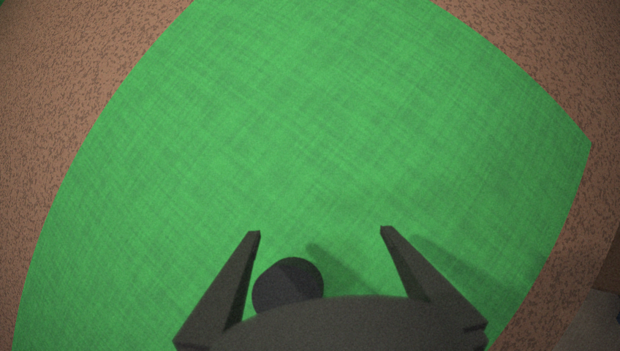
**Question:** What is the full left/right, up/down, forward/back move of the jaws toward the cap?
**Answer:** left: 18 millimeters, then down: 26 millimeters, then back: 10 millimeters

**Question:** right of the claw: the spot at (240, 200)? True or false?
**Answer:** false

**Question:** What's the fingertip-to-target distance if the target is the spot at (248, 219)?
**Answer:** about 57 millimeters

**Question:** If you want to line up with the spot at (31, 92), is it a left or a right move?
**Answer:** left

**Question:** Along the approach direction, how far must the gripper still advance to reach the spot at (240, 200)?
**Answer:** about 40 millimeters

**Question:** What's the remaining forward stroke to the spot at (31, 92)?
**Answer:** about 127 millimeters

